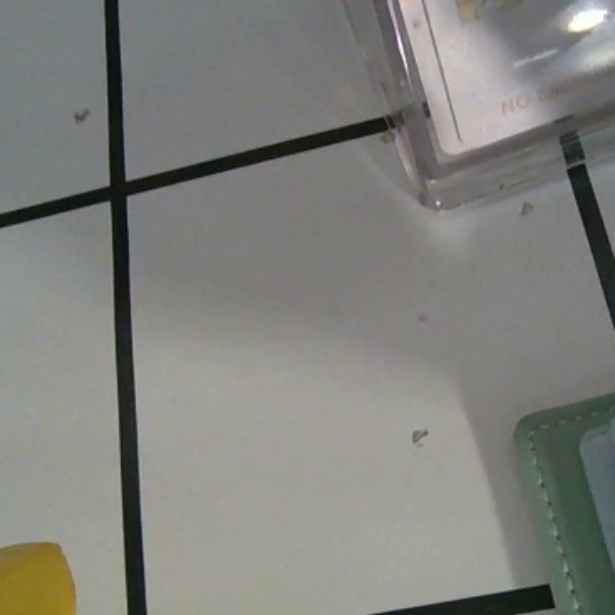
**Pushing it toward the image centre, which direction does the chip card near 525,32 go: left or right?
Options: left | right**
left

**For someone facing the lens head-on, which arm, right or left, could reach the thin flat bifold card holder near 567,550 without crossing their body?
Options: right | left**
left

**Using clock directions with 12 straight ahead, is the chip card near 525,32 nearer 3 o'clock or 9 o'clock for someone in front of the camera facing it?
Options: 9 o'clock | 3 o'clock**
9 o'clock

